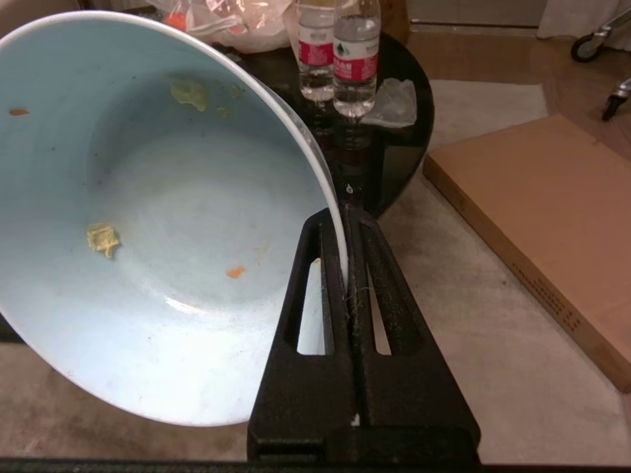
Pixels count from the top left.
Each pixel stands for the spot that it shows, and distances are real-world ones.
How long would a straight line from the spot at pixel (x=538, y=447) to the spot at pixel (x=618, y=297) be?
35.4 centimetres

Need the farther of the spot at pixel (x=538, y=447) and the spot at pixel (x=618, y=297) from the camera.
The spot at pixel (x=618, y=297)

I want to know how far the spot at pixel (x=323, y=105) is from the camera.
71.1 centimetres

